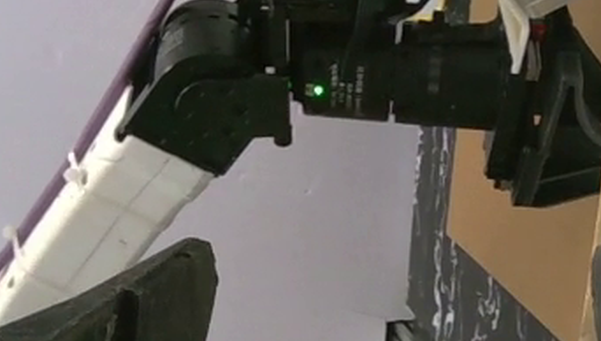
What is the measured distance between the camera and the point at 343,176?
97.2cm

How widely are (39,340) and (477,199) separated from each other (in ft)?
2.122

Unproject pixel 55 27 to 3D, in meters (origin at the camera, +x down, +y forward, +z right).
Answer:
(-0.160, 0.905, -0.265)

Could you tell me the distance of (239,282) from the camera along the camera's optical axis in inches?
38.33

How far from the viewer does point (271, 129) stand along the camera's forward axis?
1.319 ft

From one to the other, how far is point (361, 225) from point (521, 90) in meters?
0.616

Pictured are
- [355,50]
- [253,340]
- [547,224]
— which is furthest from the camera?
[253,340]

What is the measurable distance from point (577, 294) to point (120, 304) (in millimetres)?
468

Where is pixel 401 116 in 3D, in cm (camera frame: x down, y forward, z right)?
(-2.9, 40.9, 5.6)

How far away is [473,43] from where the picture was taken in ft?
1.288

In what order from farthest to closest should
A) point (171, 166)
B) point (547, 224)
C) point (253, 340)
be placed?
point (253, 340)
point (547, 224)
point (171, 166)

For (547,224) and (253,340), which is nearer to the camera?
(547,224)

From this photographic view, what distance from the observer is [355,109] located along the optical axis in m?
0.409

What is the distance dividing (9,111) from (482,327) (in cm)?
57.1

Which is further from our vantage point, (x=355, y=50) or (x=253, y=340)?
(x=253, y=340)

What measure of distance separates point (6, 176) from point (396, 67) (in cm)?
64.4

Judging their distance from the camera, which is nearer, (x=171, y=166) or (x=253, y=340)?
(x=171, y=166)

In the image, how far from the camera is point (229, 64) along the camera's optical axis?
1.268ft

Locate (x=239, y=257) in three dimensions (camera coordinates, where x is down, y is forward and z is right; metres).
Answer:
(0.107, 0.970, -0.069)

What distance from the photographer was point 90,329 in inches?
3.98

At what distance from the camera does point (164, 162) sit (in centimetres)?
41.7

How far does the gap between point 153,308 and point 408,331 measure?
86.4 cm

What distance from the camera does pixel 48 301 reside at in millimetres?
468
